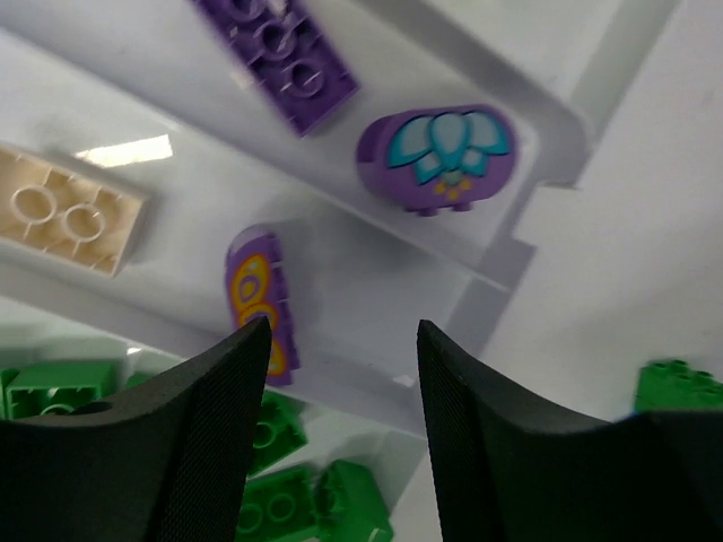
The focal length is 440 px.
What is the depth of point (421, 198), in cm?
17.7
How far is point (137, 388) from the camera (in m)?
0.088
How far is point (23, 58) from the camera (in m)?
0.157
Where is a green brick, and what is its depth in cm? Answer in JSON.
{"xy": [350, 503], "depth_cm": 20.5}
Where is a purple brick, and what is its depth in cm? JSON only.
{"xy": [427, 160], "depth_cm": 17.3}
